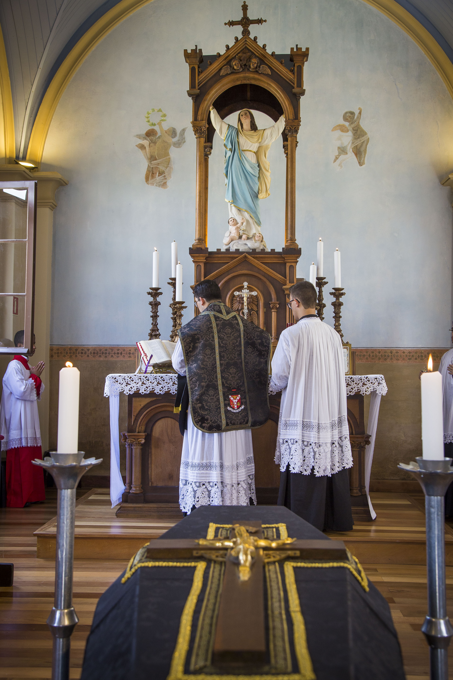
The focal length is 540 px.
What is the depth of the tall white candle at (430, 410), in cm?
142.6
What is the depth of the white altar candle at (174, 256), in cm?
502.0
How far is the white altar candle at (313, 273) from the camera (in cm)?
513.7
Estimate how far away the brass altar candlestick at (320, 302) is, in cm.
485.2
